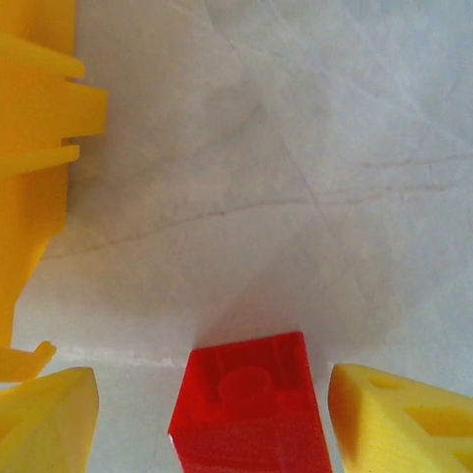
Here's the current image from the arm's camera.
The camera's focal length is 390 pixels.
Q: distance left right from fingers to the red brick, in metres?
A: right: 0.008 m
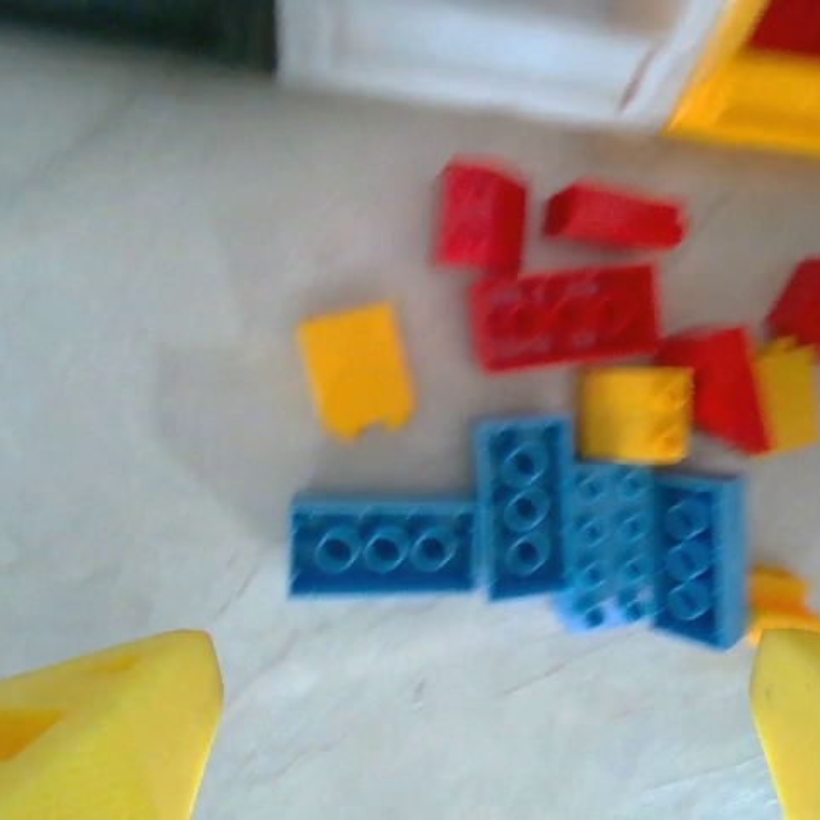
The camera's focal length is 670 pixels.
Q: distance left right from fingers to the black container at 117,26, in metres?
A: left: 0.098 m
